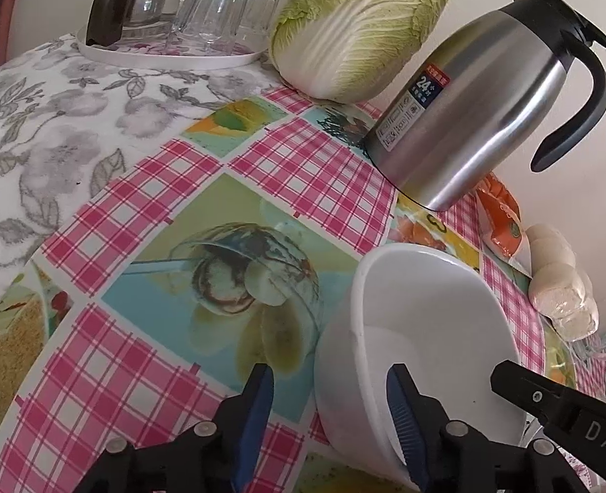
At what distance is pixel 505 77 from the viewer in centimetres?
18.7

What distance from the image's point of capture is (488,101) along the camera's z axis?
205mm

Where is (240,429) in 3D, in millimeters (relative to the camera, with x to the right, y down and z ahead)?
(-18, 48, 70)

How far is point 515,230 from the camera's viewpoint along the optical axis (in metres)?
0.283

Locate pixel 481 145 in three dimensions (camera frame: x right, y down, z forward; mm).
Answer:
(160, -99, 234)

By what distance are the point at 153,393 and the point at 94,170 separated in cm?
13.9

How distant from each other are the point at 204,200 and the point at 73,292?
0.093 metres

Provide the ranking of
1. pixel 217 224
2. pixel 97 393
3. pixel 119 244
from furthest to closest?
pixel 217 224 > pixel 119 244 > pixel 97 393

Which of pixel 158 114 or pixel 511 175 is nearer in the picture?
pixel 158 114

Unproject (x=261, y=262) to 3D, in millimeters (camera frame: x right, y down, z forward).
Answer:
(-23, 8, 170)

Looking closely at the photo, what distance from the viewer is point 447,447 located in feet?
0.197

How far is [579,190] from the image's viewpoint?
351mm

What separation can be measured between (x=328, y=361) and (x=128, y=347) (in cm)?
8.9

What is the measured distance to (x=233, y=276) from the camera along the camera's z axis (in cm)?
15.7

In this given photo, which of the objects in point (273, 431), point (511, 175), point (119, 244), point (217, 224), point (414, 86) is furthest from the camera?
point (511, 175)

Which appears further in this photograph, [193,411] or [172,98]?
[172,98]

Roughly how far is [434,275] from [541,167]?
156mm

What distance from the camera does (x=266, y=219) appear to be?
189 millimetres

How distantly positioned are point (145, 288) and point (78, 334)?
0.041 meters

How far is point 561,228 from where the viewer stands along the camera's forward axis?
0.407 metres

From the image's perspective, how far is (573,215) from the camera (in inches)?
15.04

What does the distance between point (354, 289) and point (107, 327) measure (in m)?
0.110

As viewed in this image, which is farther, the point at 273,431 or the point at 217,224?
the point at 217,224
